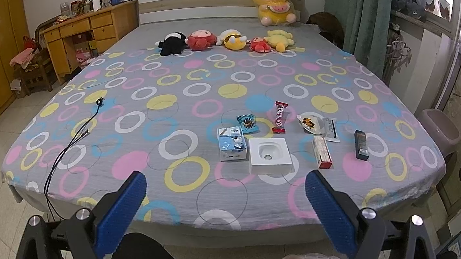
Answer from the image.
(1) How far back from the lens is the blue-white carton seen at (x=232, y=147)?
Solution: 46.3cm.
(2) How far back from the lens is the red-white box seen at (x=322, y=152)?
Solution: 46.2cm.
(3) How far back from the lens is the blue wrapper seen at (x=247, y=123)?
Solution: 57.0cm.
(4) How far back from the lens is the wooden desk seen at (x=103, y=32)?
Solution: 159.3cm.
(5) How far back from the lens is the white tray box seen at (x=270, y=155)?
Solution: 48.6cm.
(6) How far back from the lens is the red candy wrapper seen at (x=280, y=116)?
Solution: 58.0cm.
